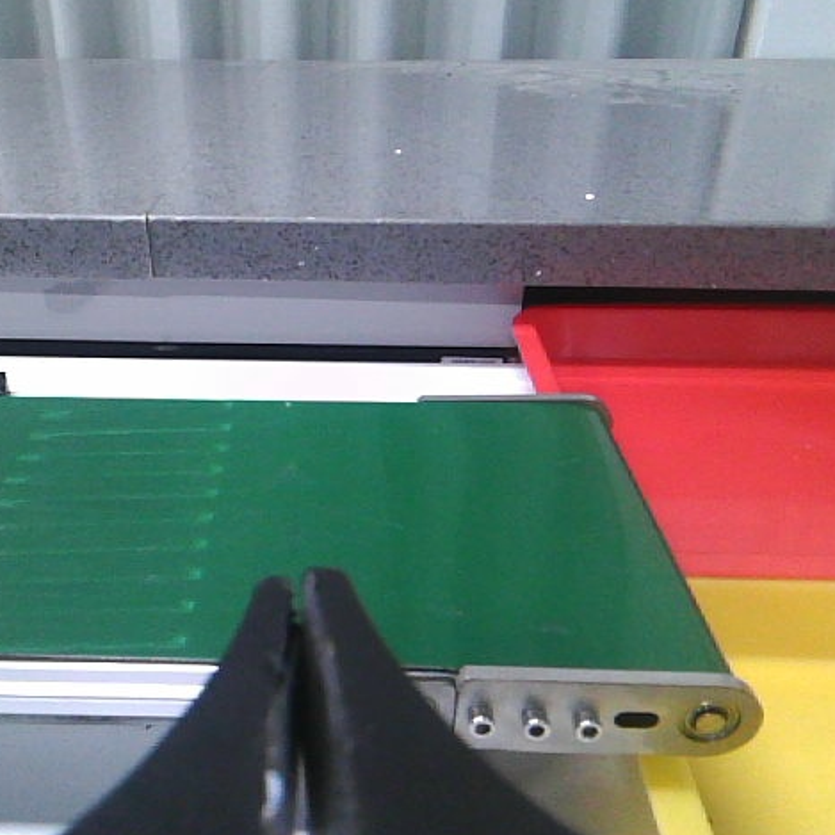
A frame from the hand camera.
How far would my fingertips travel in a straight line to get to the yellow tray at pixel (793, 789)? 24.5 centimeters
